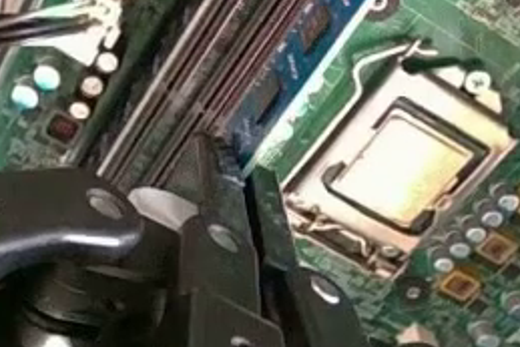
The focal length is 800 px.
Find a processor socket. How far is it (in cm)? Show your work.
Pixel: (414, 145)
Edges: (321, 242), (462, 94)
Size in the image = √((462 - 321)² + (242 - 94)²) = 204 px
True size ≈ 6.5 cm
Distance from the camera = focal length · true size / size in the image = 800 · 6.5 / 204 = 25.5 cm
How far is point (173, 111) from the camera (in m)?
0.237
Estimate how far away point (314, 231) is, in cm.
26.3
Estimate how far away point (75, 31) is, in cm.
19.9
